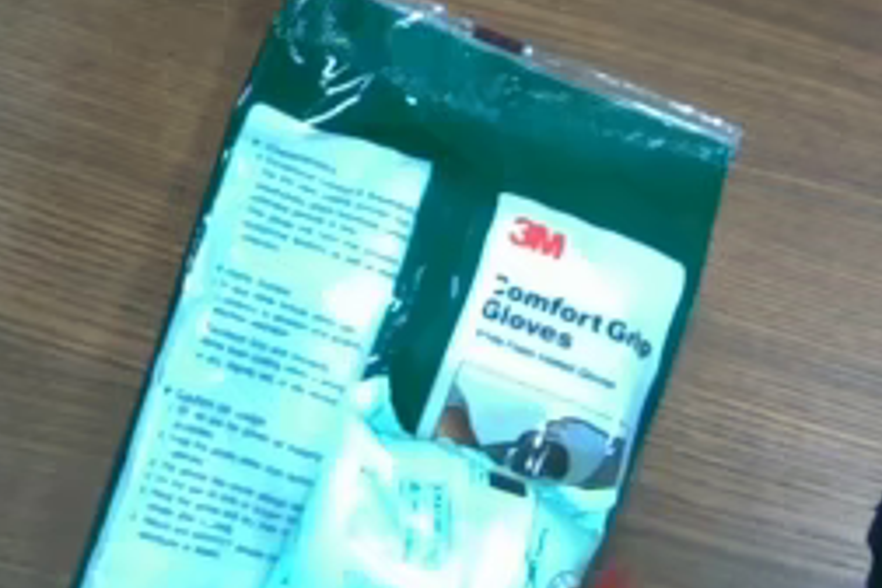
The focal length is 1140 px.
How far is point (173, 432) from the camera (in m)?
0.29
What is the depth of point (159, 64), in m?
0.31
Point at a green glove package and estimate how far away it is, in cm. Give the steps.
Pixel: (446, 253)
Edge pixels: (159, 355), (609, 508)
Apparent size = √((609 - 159)² + (508 - 355)²) = 475 px
Physical size ≈ 12.4 cm
Distance = focal length · physical size / apparent size = 1140 · 12.4 / 475 = 29.8 cm
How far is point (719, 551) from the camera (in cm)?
31.7
